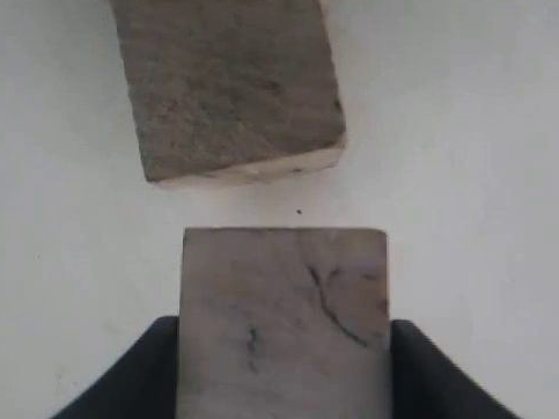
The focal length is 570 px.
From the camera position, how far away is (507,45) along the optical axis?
0.181 m

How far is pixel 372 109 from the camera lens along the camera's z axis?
0.596ft

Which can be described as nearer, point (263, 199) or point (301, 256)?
point (301, 256)

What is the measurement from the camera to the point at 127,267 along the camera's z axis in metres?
0.183

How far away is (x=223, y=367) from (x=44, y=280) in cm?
11.0

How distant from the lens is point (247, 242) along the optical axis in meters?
0.098

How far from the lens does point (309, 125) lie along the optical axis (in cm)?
12.9

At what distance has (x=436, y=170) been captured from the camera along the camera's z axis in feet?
0.592

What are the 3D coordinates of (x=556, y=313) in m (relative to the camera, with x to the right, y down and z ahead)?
(0.085, 0.032, 0.178)

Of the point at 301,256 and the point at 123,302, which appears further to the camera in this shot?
the point at 123,302

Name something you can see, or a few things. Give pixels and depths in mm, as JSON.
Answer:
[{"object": "smallest cube", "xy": [284, 331], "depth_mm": 96}]

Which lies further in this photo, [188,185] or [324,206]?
[324,206]

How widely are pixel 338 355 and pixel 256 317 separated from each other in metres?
0.015

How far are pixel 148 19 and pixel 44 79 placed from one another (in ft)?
0.233

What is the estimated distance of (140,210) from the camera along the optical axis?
0.183 m

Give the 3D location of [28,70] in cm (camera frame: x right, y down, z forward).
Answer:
(-8.1, -4.5, 18.6)

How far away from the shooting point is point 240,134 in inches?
5.12
